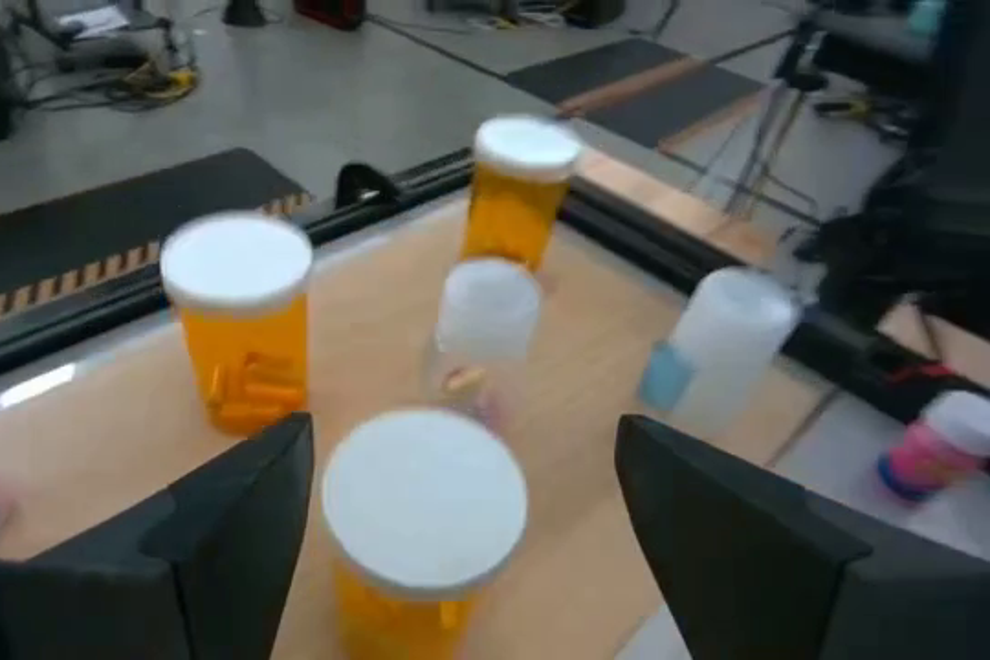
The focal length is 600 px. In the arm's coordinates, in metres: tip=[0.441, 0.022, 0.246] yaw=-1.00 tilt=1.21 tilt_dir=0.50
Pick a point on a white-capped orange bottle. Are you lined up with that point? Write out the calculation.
White-capped orange bottle: at (424, 505)
Where the gripper would land if lowered vertically: (442, 511)
Gap right in the image ~ -0.004 m
Gap up in the image ~ 0.001 m
Image right, in the arm's axes = (cos(yaw), sin(yaw)) = (cos(-1.00), sin(-1.00)) = (0.540, -0.841)
Image up, in the arm's axes = (-sin(yaw), cos(yaw)) = (0.841, 0.540)
Move = gap right * image right + gap up * image up = -0.004 * (0.540, -0.841) + 0.001 * (0.841, 0.540) = (-0.001, 0.004) m
New position = tip + move = (0.441, 0.022) + (-0.001, 0.004) = (0.440, 0.026) m
Distance to move = sqrt((-0.001)**2 + 0.004**2) = 0.004 m
Lined up (within 0.02 m)? 0.004 < 0.02, so yes
